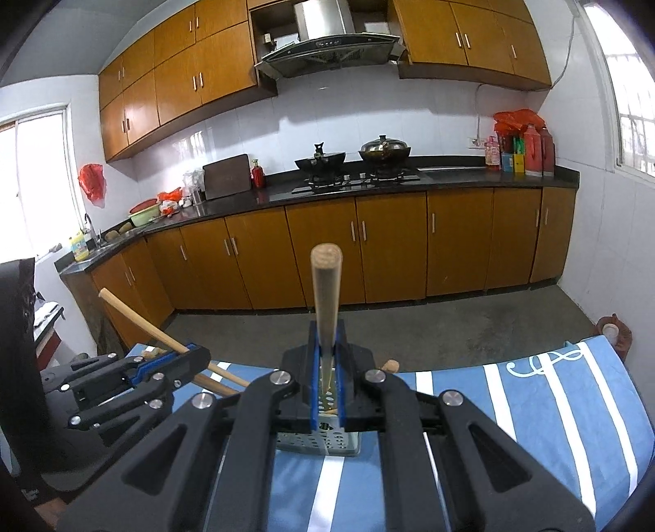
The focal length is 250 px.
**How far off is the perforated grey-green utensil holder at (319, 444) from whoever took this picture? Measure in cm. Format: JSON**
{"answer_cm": 27.1}

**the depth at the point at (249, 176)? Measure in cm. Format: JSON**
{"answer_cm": 176.4}

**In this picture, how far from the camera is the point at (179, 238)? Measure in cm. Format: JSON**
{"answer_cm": 147.1}

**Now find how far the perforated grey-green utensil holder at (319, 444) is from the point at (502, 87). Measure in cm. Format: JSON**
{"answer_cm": 232.4}

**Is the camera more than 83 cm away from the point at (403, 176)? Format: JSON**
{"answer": true}

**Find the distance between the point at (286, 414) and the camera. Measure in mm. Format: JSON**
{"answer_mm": 64}

